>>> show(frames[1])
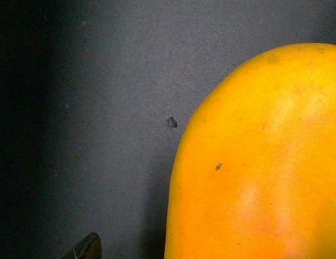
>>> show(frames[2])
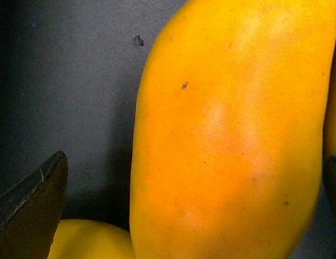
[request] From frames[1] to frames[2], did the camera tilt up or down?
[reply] Down.
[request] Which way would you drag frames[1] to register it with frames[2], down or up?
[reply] Up.
